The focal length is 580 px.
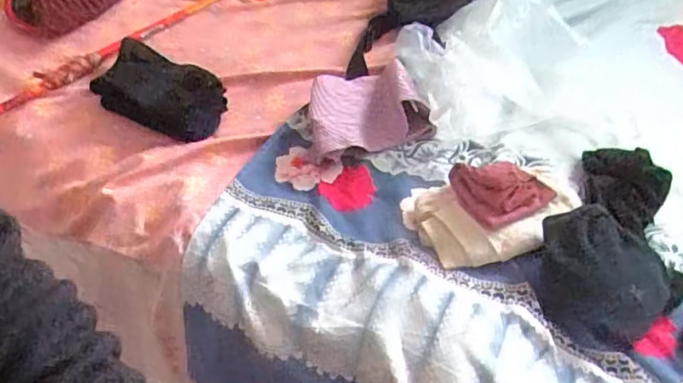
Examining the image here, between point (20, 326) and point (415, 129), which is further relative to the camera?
point (415, 129)

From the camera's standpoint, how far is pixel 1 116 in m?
0.72

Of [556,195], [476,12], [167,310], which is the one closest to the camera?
[556,195]

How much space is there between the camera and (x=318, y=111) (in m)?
0.76

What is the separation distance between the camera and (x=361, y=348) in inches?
22.54

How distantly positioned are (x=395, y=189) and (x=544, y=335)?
23.7 centimetres

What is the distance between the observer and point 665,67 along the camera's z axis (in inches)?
35.99

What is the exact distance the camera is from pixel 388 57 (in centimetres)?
88.0

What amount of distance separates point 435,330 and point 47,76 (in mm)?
583

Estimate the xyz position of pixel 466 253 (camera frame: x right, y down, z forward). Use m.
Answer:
(0.131, 0.064, 0.608)

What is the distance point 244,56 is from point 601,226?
20.97 inches

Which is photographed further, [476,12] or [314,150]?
[476,12]

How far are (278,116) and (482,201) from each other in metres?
0.32

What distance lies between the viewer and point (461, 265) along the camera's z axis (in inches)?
24.14

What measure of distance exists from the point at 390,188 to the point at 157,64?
0.35 metres

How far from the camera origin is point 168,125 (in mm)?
761

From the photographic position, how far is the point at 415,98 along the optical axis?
2.348ft

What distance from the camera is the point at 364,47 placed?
0.89m

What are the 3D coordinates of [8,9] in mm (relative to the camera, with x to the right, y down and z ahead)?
(-453, -247, 791)

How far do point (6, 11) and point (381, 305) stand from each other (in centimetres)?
64.8

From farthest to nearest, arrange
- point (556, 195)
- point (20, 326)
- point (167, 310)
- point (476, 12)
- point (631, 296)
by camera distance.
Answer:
point (476, 12) → point (167, 310) → point (556, 195) → point (631, 296) → point (20, 326)

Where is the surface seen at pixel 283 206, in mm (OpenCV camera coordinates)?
(-68, 18, 684)

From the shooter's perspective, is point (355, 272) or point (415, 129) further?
point (415, 129)
